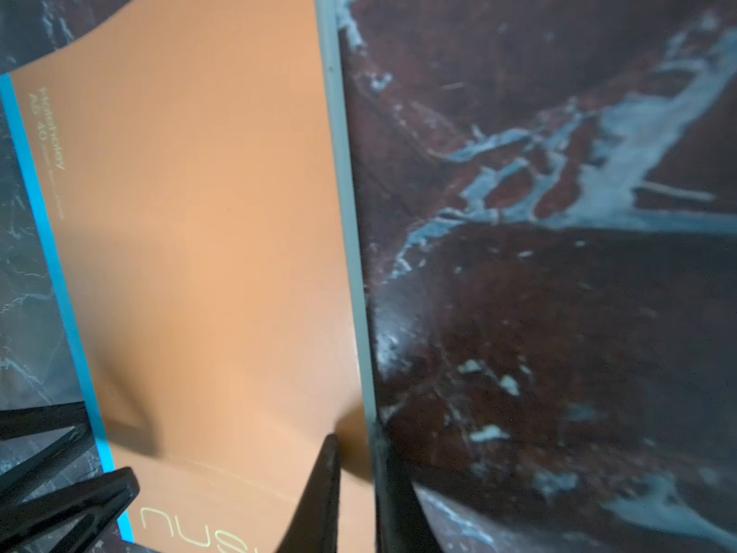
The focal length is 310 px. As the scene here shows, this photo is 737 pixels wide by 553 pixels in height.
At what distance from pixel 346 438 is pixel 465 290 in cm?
5.7

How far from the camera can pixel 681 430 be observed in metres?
0.068

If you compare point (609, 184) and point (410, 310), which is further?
point (410, 310)

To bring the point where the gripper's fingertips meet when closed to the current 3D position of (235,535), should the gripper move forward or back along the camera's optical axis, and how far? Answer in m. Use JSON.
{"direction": "forward", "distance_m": 0.035}

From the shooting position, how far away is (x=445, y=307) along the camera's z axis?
0.081m

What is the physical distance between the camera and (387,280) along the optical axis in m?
0.085

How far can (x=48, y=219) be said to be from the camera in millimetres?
131

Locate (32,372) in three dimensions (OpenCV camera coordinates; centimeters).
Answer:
(-21.7, 5.8, 19.1)

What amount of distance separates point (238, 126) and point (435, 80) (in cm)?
5.6

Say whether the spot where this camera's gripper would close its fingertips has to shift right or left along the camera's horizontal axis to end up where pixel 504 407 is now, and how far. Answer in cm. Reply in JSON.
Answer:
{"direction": "right", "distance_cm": 3.8}

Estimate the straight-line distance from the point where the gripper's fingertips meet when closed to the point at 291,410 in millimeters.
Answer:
25

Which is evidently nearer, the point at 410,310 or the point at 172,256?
the point at 410,310

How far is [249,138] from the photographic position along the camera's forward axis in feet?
0.287

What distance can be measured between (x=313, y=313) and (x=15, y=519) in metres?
0.118

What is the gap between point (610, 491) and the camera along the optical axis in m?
0.075

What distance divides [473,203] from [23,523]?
167 millimetres

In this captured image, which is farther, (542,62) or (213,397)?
(213,397)

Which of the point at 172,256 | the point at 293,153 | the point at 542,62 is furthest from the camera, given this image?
the point at 172,256

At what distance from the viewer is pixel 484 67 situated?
0.216 ft

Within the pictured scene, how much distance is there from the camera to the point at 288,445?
10.7 centimetres

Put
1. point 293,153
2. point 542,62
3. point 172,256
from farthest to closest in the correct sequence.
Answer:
1. point 172,256
2. point 293,153
3. point 542,62

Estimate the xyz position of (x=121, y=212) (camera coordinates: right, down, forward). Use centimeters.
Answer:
(-9.3, -2.3, 11.3)

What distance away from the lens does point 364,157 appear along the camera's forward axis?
80 mm

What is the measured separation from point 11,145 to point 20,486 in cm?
15.0

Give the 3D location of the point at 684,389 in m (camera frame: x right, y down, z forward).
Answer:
(0.064, 0.021, 0.066)

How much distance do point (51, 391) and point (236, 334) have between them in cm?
17.9

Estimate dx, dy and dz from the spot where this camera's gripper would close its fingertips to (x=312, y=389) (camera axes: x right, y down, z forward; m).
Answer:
(-0.015, -0.016, 0.003)
